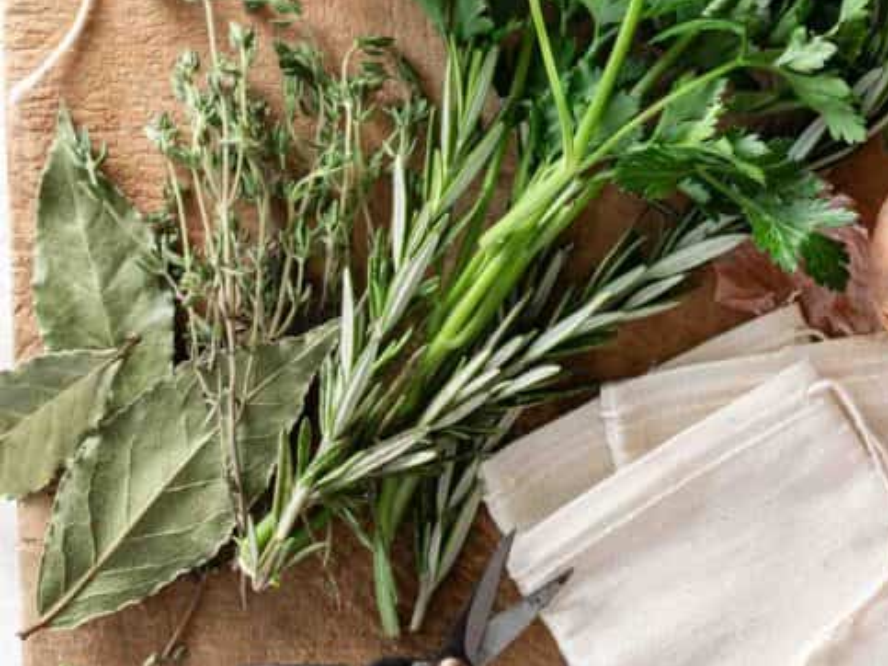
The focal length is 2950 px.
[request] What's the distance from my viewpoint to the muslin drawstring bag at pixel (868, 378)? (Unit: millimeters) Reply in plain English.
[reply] The depth of the muslin drawstring bag at pixel (868, 378) is 622 millimeters.
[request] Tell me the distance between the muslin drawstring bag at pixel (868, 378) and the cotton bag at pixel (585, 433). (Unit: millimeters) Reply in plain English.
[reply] The estimated distance from the cotton bag at pixel (585, 433) to the muslin drawstring bag at pixel (868, 378) is 61 millimeters.
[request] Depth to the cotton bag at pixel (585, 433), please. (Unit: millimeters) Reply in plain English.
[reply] The distance from the camera to the cotton bag at pixel (585, 433) is 617 millimeters.
